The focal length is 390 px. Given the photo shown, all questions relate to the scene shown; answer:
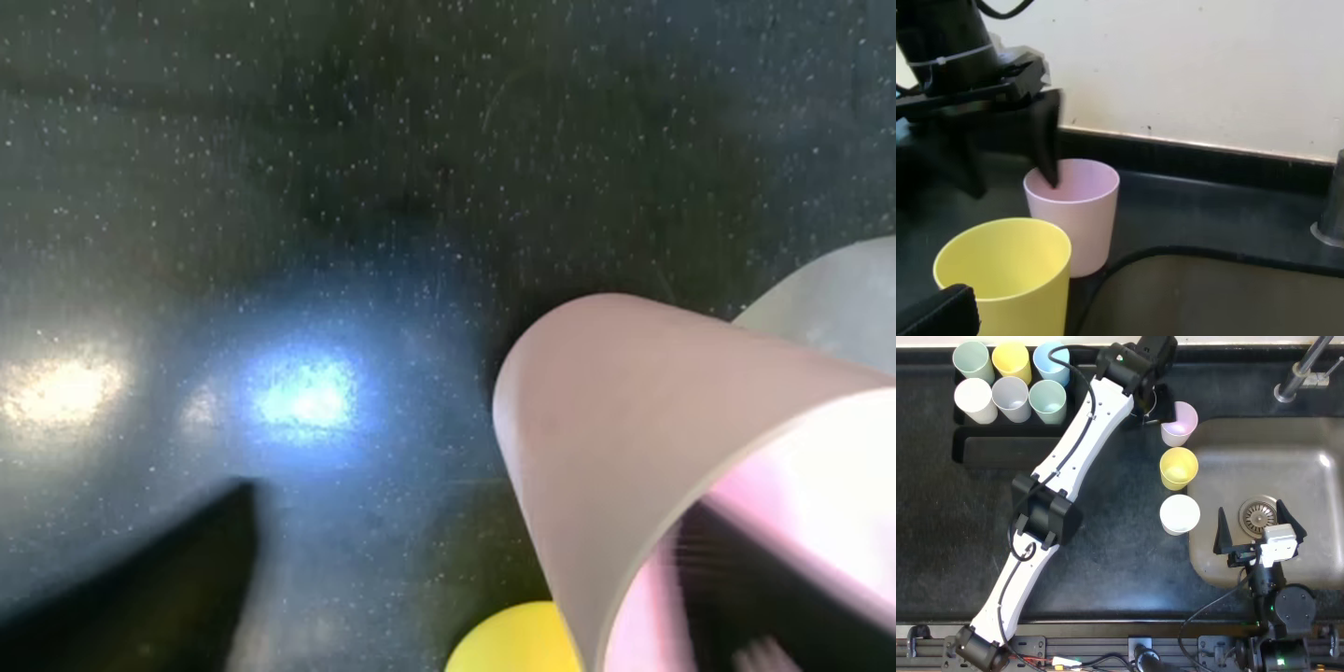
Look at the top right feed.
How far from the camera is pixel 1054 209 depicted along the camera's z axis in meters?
0.284

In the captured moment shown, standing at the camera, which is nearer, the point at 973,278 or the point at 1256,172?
the point at 973,278

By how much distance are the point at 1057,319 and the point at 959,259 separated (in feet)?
0.219

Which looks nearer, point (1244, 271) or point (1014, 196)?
point (1244, 271)

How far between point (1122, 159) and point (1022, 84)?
0.706ft

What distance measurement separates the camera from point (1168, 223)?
38.0 centimetres

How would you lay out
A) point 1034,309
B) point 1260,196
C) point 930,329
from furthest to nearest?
point 1260,196
point 1034,309
point 930,329

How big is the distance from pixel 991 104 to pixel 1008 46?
0.704ft

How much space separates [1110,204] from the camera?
11.87 inches

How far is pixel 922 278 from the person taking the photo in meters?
0.327

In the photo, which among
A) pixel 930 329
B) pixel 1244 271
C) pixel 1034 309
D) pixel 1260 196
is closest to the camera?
pixel 930 329

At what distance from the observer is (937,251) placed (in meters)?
0.355

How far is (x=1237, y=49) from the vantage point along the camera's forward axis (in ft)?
1.328

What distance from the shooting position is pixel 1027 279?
268 mm

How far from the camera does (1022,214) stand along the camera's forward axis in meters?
0.402

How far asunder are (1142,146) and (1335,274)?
0.242 metres

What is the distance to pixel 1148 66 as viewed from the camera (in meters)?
0.436

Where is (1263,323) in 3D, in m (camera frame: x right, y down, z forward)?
(0.133, 0.144, 0.346)

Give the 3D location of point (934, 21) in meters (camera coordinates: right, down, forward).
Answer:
(-0.108, -0.087, 0.250)

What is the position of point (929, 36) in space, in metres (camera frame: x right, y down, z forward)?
(-0.113, -0.078, 0.252)

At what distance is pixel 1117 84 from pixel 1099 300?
9.74 inches

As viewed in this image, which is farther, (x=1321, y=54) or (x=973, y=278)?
(x=1321, y=54)

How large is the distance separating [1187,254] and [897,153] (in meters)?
0.315
